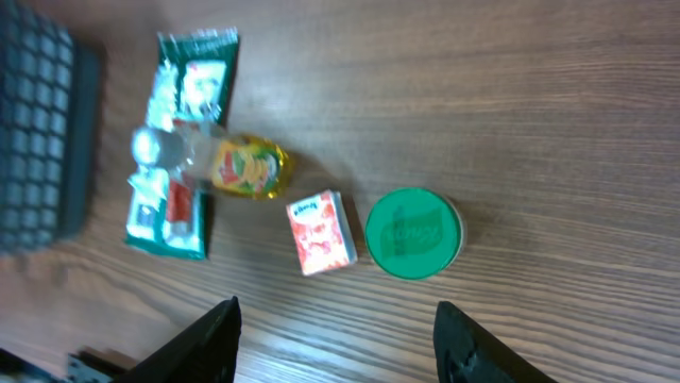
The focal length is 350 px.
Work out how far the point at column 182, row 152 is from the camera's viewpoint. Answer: 0.268 m
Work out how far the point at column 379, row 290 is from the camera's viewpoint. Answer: 0.334 m
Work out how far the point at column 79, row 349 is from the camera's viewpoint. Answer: 0.535 m
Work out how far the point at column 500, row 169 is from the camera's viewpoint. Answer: 0.296 m
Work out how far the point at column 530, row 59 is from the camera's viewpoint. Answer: 0.292 m
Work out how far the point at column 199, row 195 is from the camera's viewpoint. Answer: 0.423 m
